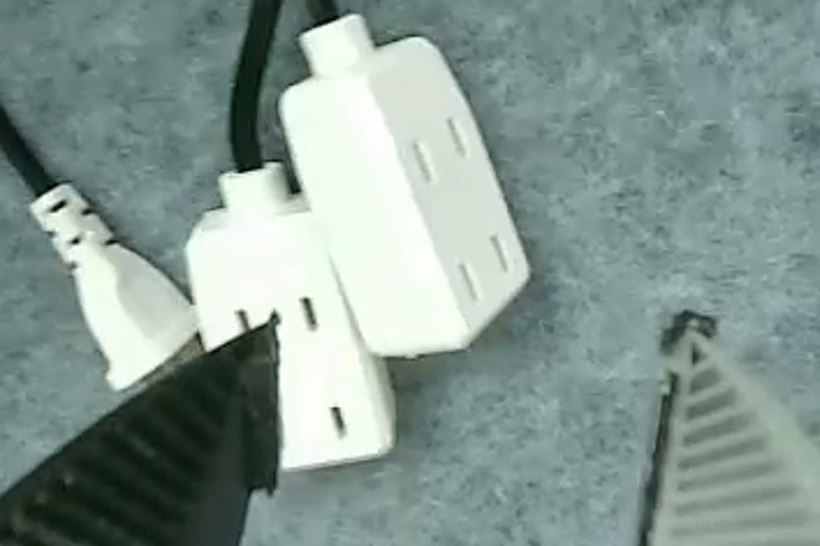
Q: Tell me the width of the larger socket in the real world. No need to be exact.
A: 3 cm
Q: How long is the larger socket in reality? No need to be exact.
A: 6 cm
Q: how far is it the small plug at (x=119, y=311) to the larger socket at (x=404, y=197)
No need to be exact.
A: 6 cm
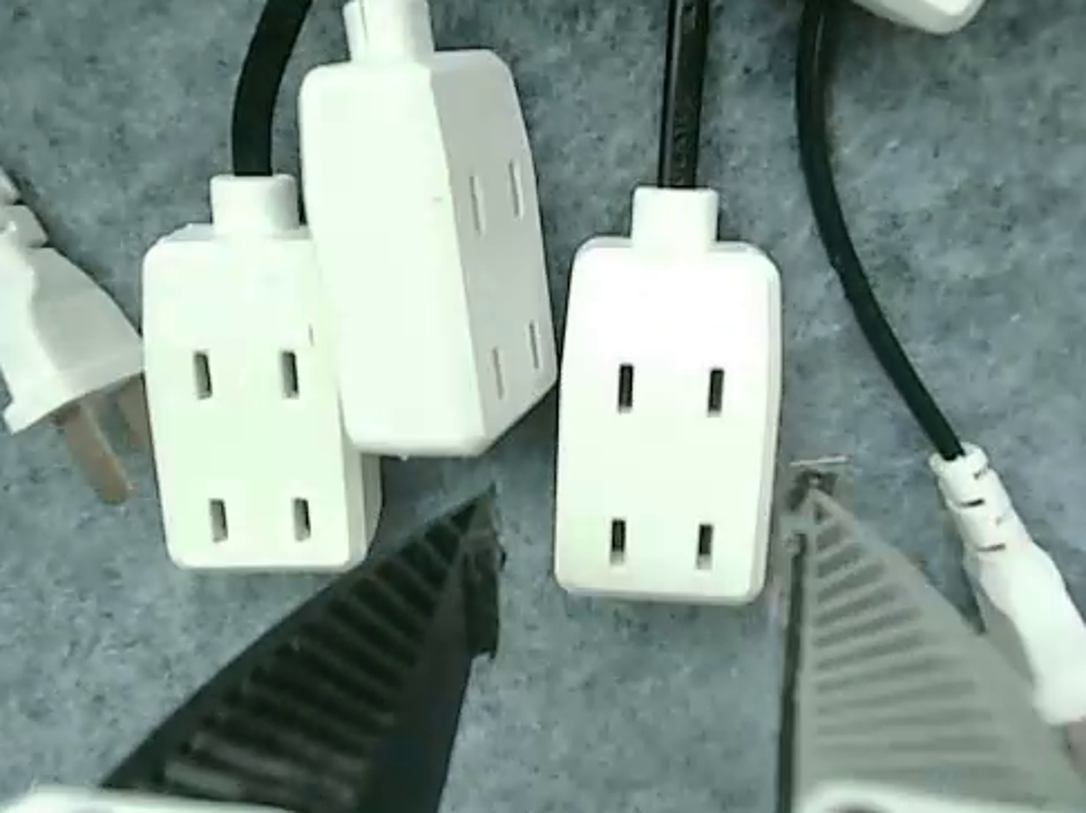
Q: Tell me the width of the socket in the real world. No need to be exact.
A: 3 cm
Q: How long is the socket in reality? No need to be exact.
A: 6 cm
